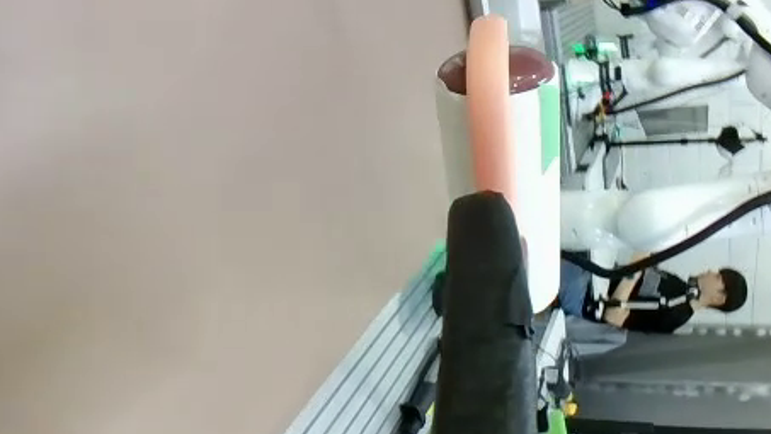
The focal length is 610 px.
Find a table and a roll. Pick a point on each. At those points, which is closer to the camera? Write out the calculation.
Table: at (140, 283), depth: about 30.1 cm
Roll: at (501, 148), depth: about 18.1 cm
Compare the depths: 18.1 < 30.1
Closer: roll
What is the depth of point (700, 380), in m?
4.010
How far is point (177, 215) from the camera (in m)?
0.326
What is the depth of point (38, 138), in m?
0.231
